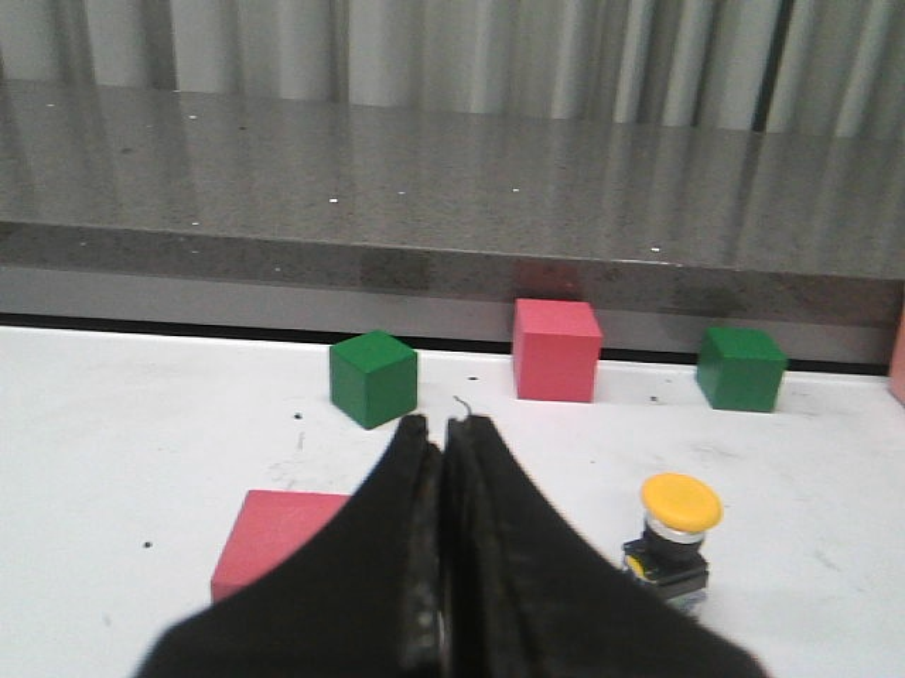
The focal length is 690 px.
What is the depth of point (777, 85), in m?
1.134
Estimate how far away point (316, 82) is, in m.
1.142
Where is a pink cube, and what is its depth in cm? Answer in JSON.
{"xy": [557, 339], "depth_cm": 51.8}
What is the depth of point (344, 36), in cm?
112.8
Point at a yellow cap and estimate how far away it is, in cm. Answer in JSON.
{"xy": [676, 500], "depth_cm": 33.6}
